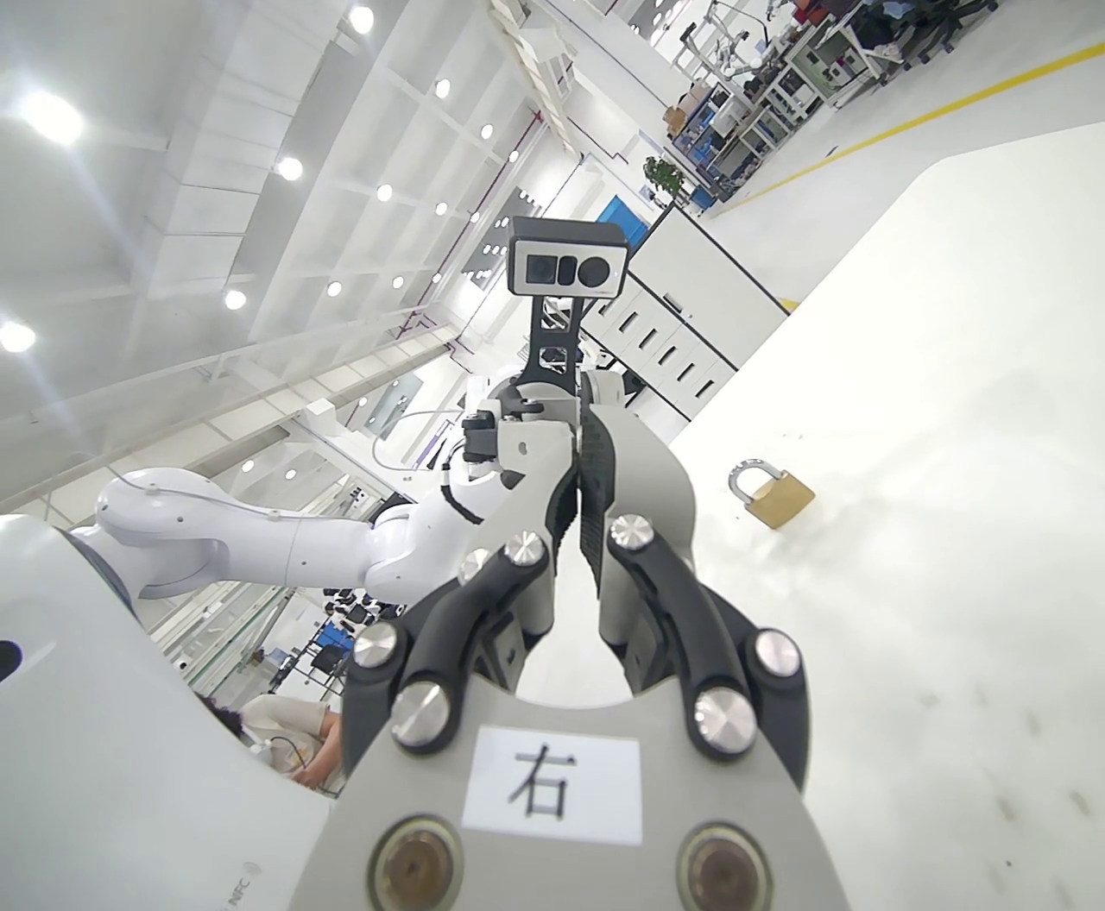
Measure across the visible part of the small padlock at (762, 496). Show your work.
Real size ≈ 4.2 cm
Edge pixels: (751, 512), (783, 471)
Apparent size = √((783 - 751)² + (512 - 471)²) = 52 px
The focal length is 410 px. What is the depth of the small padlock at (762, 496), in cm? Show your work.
Depth = focal length · real size / apparent size = 410 · 4.2 / 52 = 33.1 cm
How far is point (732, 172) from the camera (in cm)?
503.6
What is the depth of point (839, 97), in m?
3.79
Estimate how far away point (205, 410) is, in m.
3.80
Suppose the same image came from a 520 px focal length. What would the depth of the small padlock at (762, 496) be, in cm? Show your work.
Depth = focal length · real size / apparent size = 520 · 4.2 / 52 = 42.0 cm
